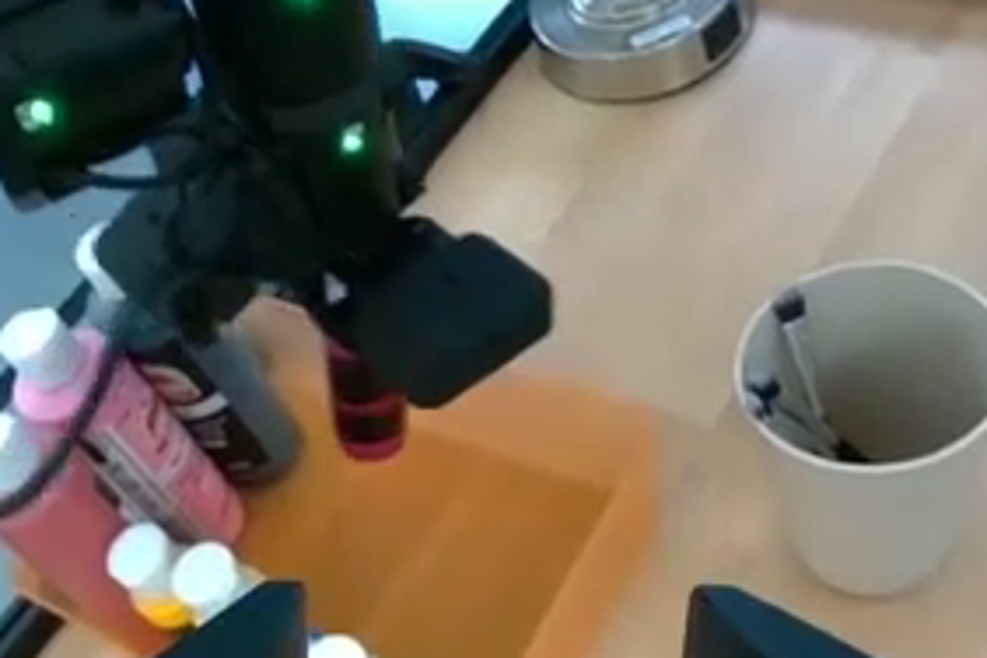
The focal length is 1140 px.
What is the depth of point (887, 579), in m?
0.434
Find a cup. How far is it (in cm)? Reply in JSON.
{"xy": [904, 334], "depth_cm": 40.1}
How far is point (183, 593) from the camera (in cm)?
44.2
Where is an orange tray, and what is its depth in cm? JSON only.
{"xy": [460, 547], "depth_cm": 53.0}
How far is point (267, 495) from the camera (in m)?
0.587
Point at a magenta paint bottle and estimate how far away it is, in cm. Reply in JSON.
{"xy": [148, 456], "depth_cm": 50.6}
